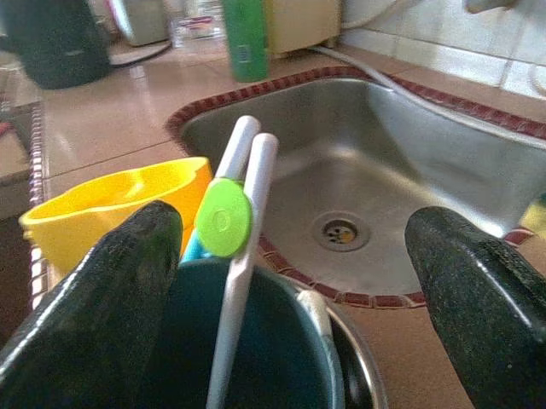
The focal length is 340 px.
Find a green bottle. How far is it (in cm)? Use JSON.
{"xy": [243, 14], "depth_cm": 48.3}
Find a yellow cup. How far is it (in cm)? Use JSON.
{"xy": [66, 225], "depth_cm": 17.2}
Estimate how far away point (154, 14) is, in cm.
79.2
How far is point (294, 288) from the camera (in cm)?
12.3
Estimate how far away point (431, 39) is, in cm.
50.7
